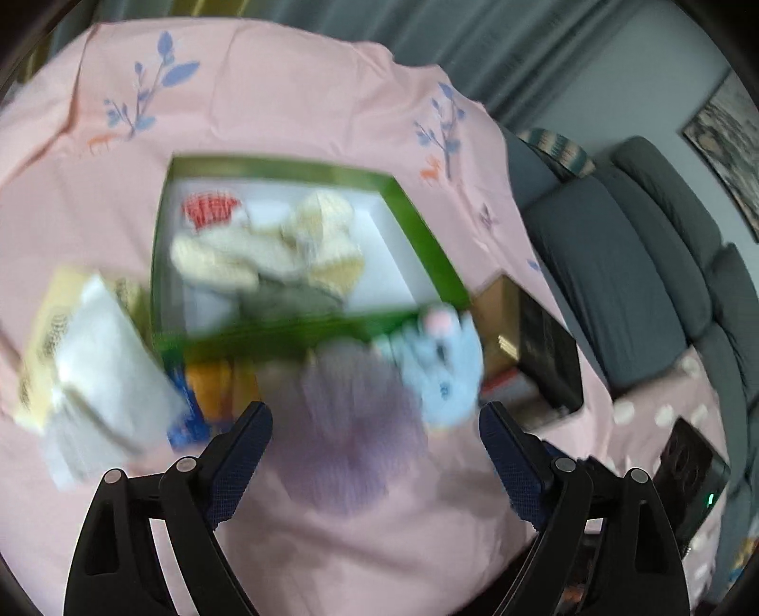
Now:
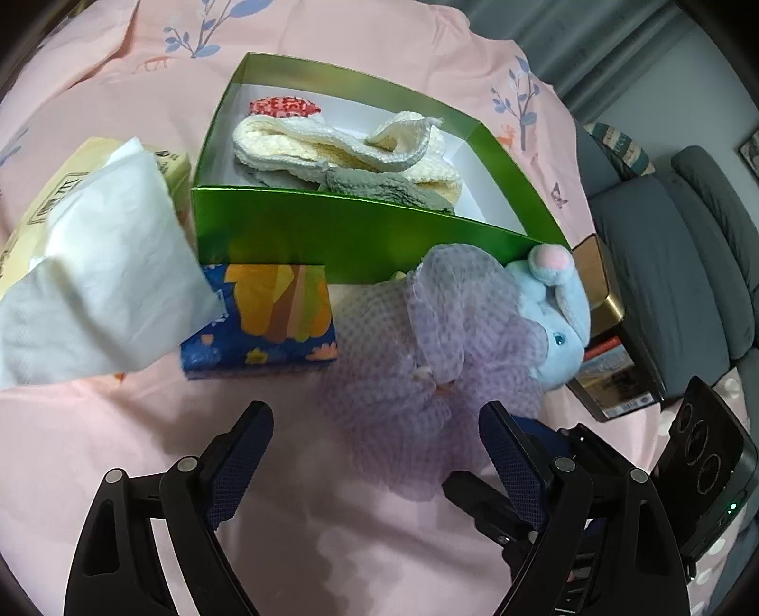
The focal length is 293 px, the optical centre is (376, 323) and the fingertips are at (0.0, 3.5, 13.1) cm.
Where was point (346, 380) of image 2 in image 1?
[276, 442]
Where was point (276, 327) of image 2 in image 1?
[225, 415]
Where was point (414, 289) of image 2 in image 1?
[304, 389]
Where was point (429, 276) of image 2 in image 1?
[319, 381]
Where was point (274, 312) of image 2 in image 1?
[222, 405]
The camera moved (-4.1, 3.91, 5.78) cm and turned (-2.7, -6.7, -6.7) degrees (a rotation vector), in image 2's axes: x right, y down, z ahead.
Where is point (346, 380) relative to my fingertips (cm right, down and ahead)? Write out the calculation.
In image 1: (276, 442)
Lens distortion: too large to triangulate
Depth by eye ~ 13.2 cm
Right of the camera = (x - centre x) * depth / focal length = (346 - 376) * 13.2 / 293 = -1.4 cm
Down from the camera = (y - centre y) * depth / focal length = (380 - 323) * 13.2 / 293 = 2.6 cm
Offset = (right, down, depth) - fingertips = (-1.4, 2.6, 13.2) - (0.0, 3.5, 13.1) = (-1.4, -0.9, 0.1) cm
Between the fingers? yes
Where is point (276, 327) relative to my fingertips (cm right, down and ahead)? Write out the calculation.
In image 1: (225, 415)
Lens distortion: too large to triangulate
Depth by eye ~ 12.3 cm
Right of the camera ~ -4.4 cm
Down from the camera ~ 0.2 cm
Offset = (right, down, depth) - fingertips = (-4.4, 0.2, 12.3) - (0.0, 3.5, 13.1) = (-4.4, -3.3, -0.8) cm
Between the fingers? no
